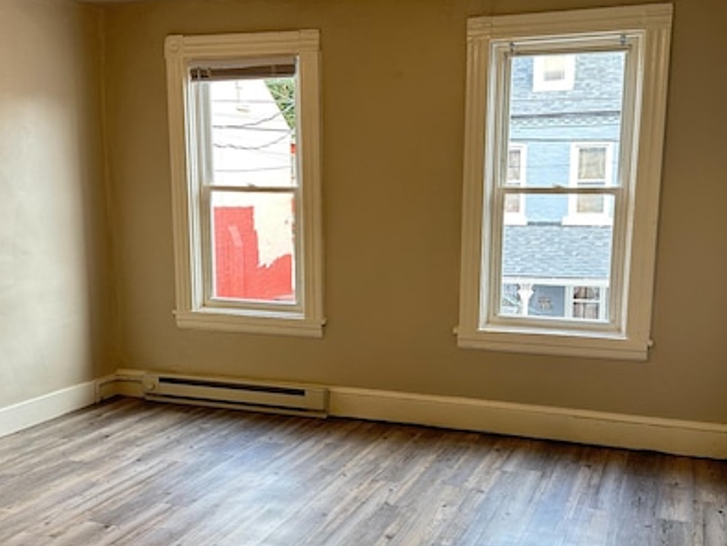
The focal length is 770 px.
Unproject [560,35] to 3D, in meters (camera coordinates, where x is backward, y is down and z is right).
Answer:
(-3.93, -1.18, 0.99)

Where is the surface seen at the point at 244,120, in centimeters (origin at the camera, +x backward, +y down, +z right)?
(-471, -91, -72)

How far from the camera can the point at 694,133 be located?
12.3ft

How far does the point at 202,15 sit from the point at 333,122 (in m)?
1.03

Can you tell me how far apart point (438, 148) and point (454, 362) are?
1177 mm

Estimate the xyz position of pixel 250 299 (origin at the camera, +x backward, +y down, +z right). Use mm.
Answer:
(-4808, 170, -706)

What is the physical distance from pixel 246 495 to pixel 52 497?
841mm

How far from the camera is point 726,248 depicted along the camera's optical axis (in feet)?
12.3

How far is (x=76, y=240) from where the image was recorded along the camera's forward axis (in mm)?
4691

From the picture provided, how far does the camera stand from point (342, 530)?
9.85 ft

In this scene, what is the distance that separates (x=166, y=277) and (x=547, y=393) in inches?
95.5

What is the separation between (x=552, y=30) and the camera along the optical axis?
392 centimetres

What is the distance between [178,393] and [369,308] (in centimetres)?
139

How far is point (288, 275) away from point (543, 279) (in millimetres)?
1522

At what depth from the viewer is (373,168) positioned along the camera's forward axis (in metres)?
4.34

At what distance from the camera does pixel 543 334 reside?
13.4 feet

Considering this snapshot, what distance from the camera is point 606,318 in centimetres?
404

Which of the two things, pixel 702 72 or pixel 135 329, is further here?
pixel 135 329

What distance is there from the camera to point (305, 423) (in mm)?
4439

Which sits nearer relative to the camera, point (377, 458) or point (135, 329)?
point (377, 458)
